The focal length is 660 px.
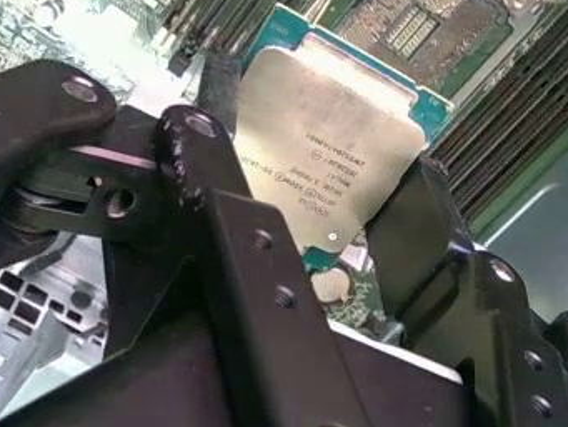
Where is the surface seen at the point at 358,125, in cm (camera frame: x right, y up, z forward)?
(1.6, 1.9, 14.1)

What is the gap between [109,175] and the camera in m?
0.101

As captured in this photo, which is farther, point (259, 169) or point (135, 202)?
point (259, 169)

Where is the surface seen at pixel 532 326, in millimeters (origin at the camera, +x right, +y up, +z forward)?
(41, -18, 111)

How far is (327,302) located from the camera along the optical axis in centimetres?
32.7

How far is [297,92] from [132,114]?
0.039 meters

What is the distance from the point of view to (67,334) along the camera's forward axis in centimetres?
24.9

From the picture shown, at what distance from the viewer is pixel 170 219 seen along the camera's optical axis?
3.88 inches

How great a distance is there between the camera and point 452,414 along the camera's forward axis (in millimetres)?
87

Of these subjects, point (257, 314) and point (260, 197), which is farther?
point (260, 197)

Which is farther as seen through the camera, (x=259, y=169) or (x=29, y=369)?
(x=29, y=369)

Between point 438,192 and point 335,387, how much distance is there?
0.078 meters

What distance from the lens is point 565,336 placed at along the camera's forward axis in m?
0.113

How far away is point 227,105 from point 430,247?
48mm

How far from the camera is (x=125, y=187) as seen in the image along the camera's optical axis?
10.3 centimetres

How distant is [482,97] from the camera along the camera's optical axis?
10.98 inches

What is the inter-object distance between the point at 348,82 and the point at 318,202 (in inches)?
1.14

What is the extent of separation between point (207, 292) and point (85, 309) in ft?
0.910

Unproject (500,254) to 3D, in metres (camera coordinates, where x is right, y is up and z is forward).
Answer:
(0.097, -0.018, 0.299)

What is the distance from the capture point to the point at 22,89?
0.308 ft

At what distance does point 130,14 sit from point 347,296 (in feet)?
0.547

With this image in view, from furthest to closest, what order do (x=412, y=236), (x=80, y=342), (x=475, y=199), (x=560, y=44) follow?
1. (x=475, y=199)
2. (x=560, y=44)
3. (x=80, y=342)
4. (x=412, y=236)

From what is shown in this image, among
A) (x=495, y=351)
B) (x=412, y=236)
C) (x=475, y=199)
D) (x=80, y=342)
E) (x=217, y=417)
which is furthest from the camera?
(x=475, y=199)
